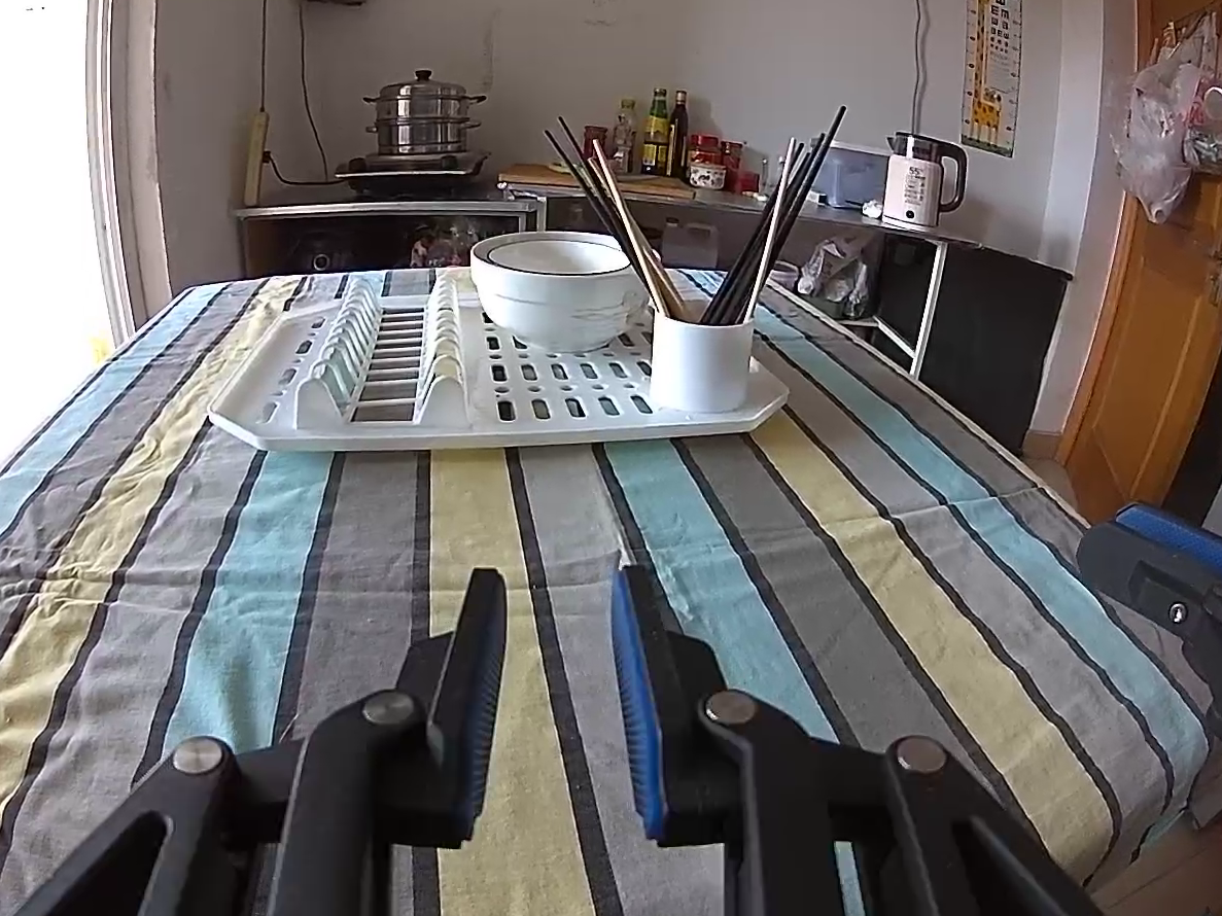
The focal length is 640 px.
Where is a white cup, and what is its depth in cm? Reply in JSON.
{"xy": [698, 362], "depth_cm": 39.5}
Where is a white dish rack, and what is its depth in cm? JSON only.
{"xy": [367, 367], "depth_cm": 46.2}
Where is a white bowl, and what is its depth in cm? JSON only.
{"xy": [561, 288], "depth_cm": 44.7}
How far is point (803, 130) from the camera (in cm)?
161.5
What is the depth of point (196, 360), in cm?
48.8
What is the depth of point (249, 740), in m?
0.187
